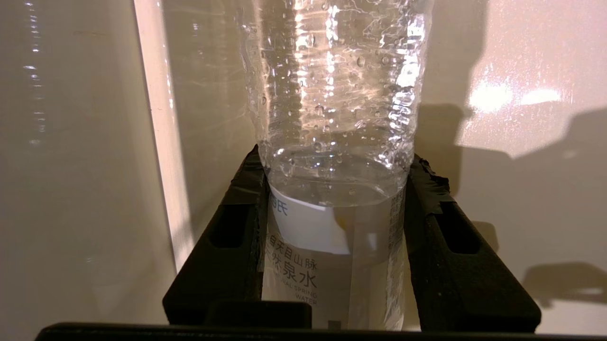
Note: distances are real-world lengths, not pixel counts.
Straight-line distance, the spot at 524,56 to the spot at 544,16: 1.4 cm.
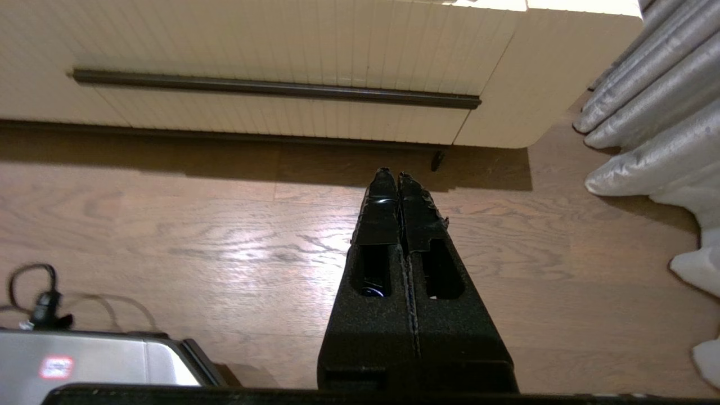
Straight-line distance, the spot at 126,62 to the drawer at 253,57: 18.7 cm.
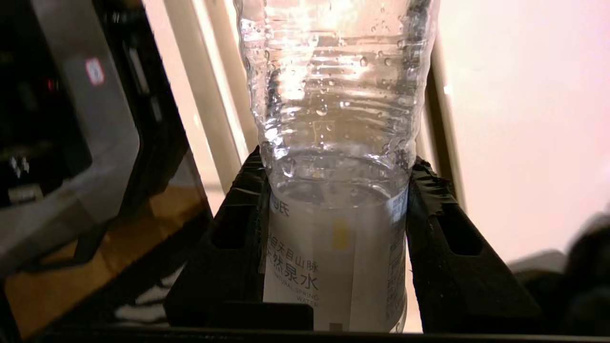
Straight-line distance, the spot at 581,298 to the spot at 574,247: 4.0 cm.
